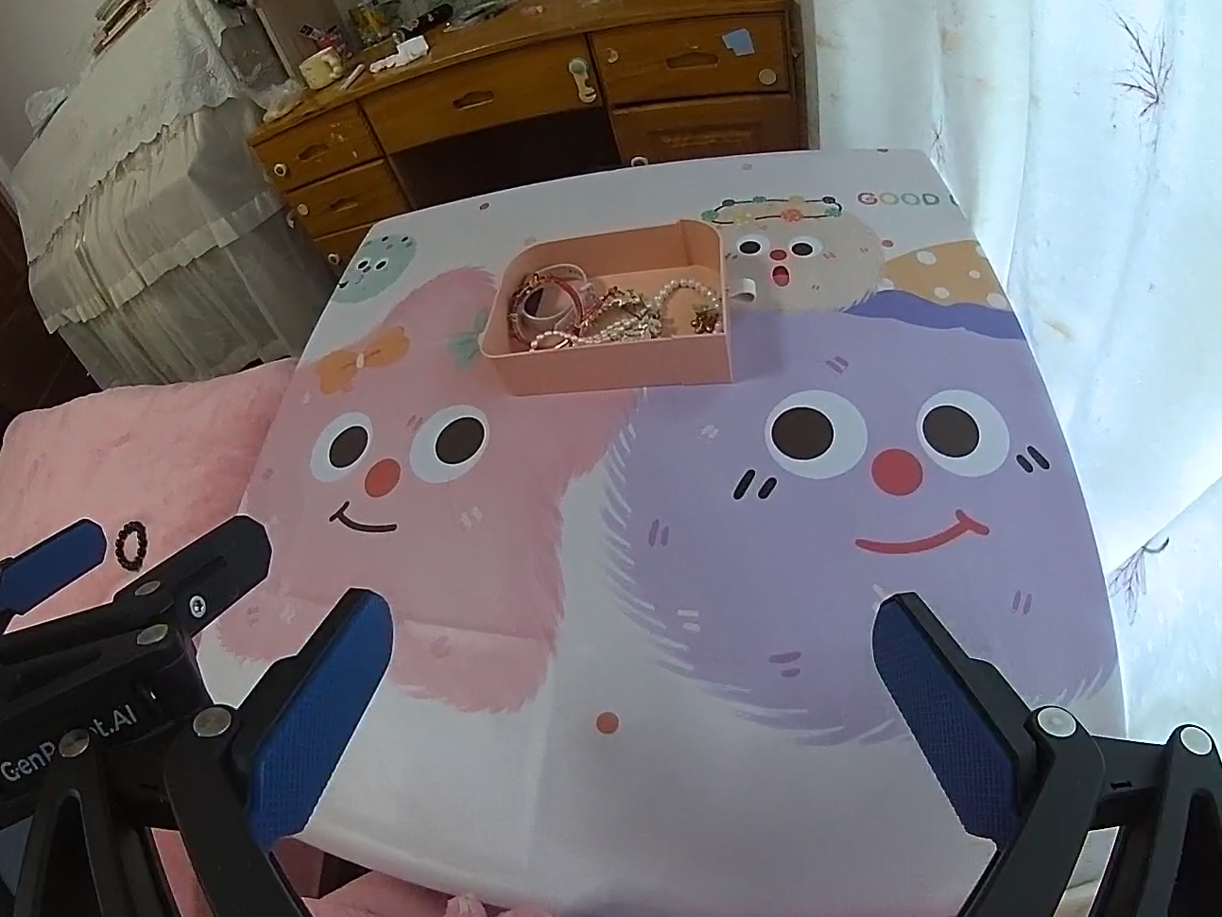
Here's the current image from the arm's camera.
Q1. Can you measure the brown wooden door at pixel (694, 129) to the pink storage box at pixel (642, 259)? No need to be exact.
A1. 65 cm

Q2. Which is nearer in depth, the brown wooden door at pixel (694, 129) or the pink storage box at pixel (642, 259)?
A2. the pink storage box

